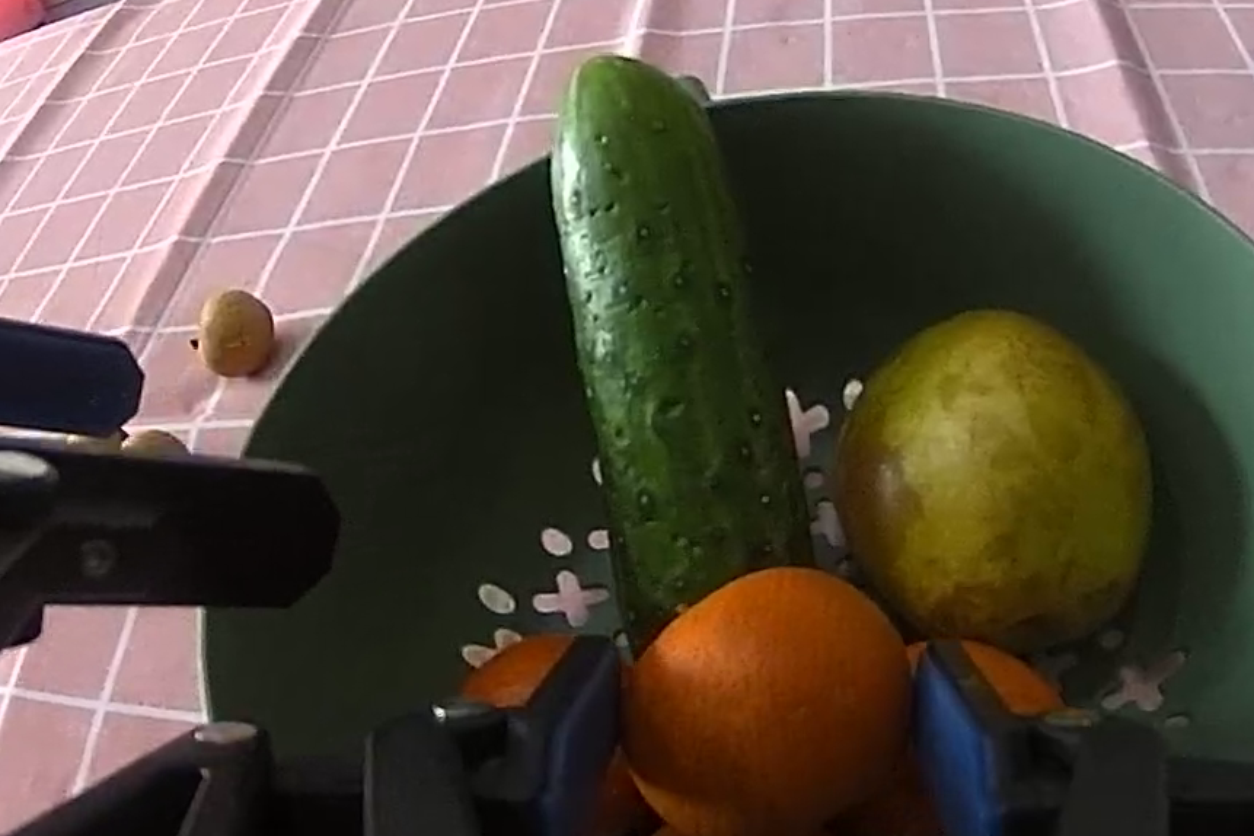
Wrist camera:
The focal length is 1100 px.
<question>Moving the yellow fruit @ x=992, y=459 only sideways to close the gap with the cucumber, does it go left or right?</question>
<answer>Left</answer>
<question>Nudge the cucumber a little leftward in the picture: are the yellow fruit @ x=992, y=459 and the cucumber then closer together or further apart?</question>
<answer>Further apart</answer>
